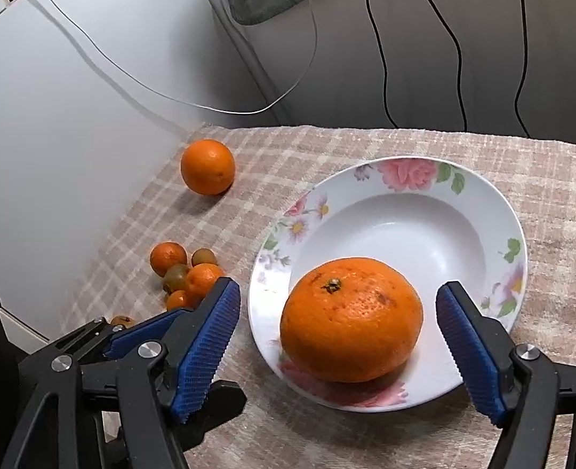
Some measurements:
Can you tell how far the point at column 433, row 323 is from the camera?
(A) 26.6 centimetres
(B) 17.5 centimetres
B
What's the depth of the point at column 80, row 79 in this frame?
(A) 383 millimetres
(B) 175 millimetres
A
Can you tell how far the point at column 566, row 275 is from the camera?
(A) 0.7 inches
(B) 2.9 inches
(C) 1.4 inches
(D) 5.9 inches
D
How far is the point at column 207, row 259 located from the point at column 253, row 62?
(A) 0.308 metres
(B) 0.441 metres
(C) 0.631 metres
B
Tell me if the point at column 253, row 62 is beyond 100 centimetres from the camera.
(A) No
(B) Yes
A
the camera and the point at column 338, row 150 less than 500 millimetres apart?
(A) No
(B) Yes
B
